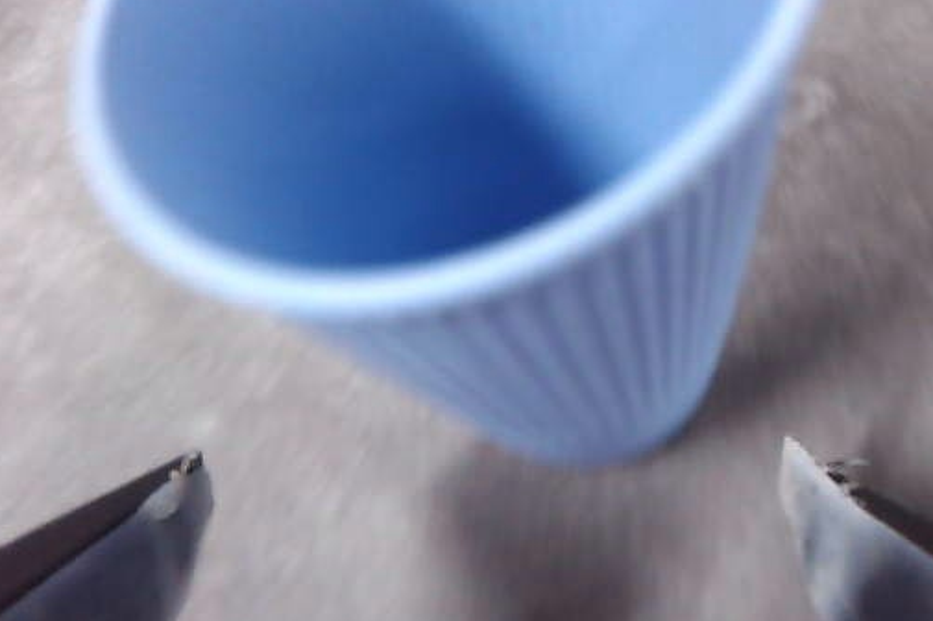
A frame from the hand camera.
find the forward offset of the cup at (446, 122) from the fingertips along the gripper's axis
0.041m
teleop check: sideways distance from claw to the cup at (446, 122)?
0.011m left
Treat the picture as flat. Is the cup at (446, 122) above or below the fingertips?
above
